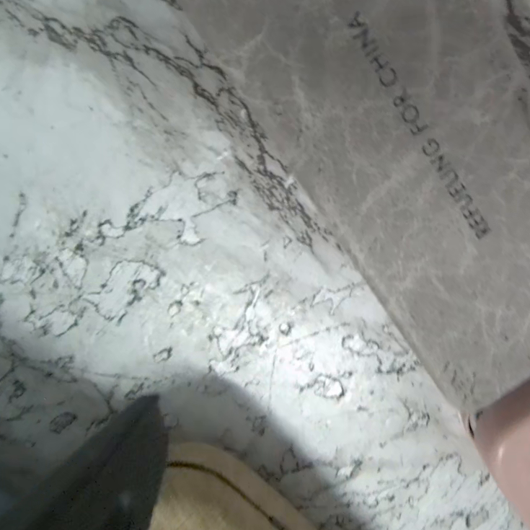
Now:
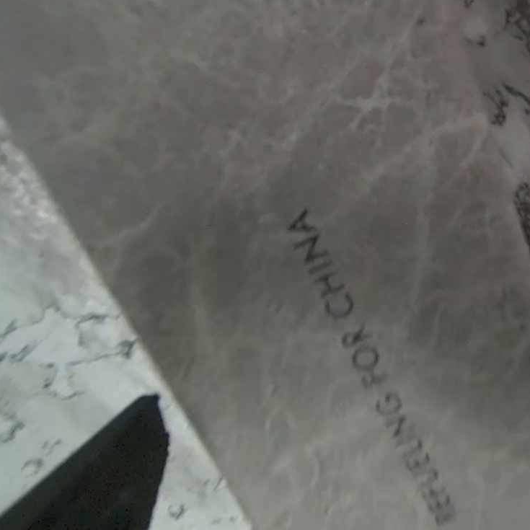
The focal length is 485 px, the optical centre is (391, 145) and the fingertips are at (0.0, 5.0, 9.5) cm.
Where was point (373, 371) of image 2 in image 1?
[416, 123]
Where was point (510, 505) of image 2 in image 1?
[525, 216]
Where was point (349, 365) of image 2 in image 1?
[400, 120]
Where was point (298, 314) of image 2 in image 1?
[362, 88]
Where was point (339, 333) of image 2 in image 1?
[391, 98]
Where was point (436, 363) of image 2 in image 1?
[457, 112]
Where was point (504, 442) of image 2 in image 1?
[512, 167]
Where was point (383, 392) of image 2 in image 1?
[425, 139]
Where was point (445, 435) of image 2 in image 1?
[472, 166]
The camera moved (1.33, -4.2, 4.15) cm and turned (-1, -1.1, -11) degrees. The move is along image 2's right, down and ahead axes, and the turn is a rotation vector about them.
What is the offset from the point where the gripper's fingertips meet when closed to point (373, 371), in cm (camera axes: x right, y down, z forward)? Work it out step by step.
Same point in image 1: (416, 123)
Lens distortion: small
Corrected for the turn = (416, 123) rotated by (1, 1.1, 11) degrees = (430, 121)
Shift in y = 121 − 371 = -250 px
Pixels from centre = 121 − 145 = -24 px
Depth = (focal length × move down − pixels from centre × move ahead) / shift = (485 × (-4.2) − (-24) × 4.15) / (-250) = (-2037 − (-99.6)) / (-250) = -1937.4 / (-250) = 7.7 cm
Right of the camera ≈ -0.3 cm
Down from the camera ≈ 3.4 cm
Offset = (right, down, depth) − fingertips = (-0.3, 3.4, 7.7) − (0.0, 5.0, 9.5) = (-0.3, -1.6, -1.8) cm
Between the fingers? no
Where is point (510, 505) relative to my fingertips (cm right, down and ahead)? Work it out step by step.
Same point in image 1: (525, 216)
Lens distortion: small
Corrected for the turn = (525, 216) rotated by (1, 1.1, 11) degrees = (519, 233)
Shift in y = 233 − 505 = -272 px
Pixels from centre = 233 − 145 = 88 px
Depth = (focal length × move down − pixels from centre × move ahead) / shift = (485 × (-4.2) − 88 × 4.15) / (-272) = (-2037 − 365.2) / (-272) = -2402.2 / (-272) = 8.8 cm
Right of the camera ≈ 2.2 cm
Down from the camera ≈ 6.1 cm
Offset = (right, down, depth) − fingertips = (2.2, 6.1, 8.8) − (0.0, 5.0, 9.5) = (2.2, 1.1, -0.7) cm
Between the fingers? maybe
